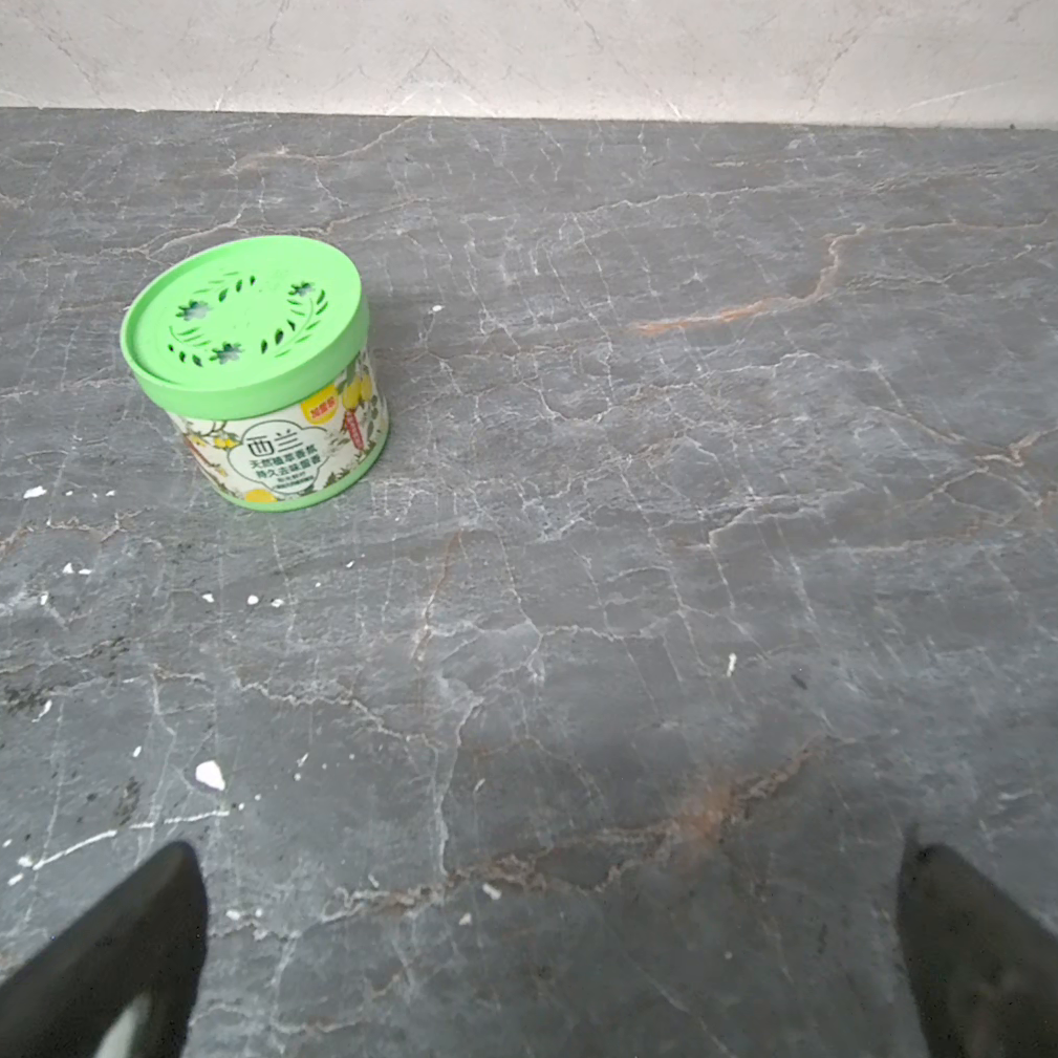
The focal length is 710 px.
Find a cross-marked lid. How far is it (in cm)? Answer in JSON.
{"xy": [242, 328], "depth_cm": 20.4}
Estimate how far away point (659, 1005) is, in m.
0.15
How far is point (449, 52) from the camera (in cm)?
40.5
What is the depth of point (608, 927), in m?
0.15
